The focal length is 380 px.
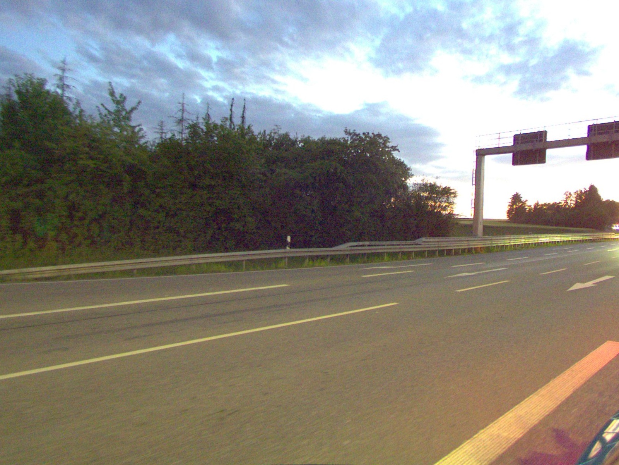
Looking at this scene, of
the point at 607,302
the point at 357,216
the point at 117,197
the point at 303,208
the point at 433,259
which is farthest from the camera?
the point at 357,216

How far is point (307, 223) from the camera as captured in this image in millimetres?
21878

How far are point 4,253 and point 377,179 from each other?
1825cm

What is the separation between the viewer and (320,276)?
1223 cm

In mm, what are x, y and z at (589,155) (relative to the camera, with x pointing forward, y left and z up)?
(25055, -18483, 4893)

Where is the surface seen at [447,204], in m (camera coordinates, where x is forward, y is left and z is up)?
(30.24, -10.95, 2.13)

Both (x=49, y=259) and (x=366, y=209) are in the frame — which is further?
(x=366, y=209)

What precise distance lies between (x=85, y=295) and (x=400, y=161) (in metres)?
25.0

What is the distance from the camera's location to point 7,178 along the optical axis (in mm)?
14348

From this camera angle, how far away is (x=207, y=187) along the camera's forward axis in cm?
1888

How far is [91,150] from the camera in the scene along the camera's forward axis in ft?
53.0

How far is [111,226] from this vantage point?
56.3 ft

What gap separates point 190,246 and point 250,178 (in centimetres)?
478

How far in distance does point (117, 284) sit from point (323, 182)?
1420cm

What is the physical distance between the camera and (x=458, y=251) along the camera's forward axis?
2787 centimetres

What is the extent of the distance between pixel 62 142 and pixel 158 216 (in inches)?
230

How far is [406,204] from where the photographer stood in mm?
27857

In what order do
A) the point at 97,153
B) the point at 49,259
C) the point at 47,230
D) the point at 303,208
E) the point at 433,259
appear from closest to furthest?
the point at 49,259 → the point at 47,230 → the point at 97,153 → the point at 433,259 → the point at 303,208

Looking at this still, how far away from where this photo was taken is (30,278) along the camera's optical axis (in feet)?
37.1

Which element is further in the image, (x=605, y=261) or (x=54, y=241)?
(x=605, y=261)

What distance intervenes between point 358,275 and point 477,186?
827 inches

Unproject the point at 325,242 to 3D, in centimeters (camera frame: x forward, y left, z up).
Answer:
(2258, -96, -56)

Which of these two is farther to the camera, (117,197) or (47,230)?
(117,197)
